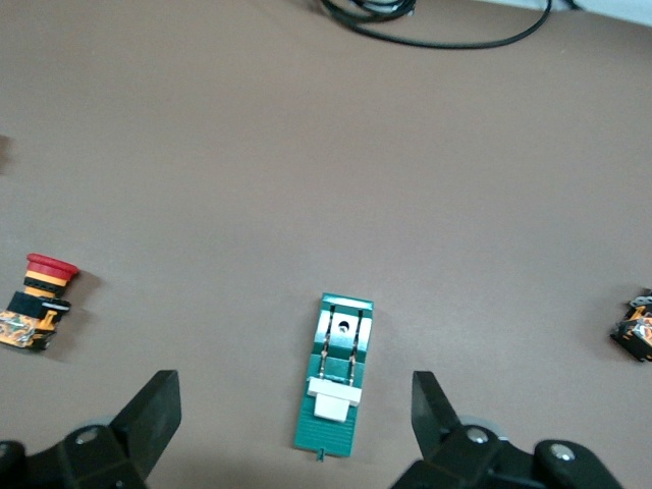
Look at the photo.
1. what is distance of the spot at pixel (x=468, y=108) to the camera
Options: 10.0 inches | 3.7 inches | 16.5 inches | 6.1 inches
16.5 inches
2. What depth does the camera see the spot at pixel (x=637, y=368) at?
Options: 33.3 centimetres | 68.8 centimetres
33.3 centimetres
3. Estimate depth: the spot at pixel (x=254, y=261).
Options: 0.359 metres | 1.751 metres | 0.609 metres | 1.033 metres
0.359 metres
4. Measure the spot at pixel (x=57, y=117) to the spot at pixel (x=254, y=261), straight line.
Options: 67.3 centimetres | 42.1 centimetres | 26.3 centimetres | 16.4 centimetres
26.3 centimetres
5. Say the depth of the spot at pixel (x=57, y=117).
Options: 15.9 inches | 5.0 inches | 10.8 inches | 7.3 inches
15.9 inches
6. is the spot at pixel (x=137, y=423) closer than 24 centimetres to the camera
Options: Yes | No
Yes
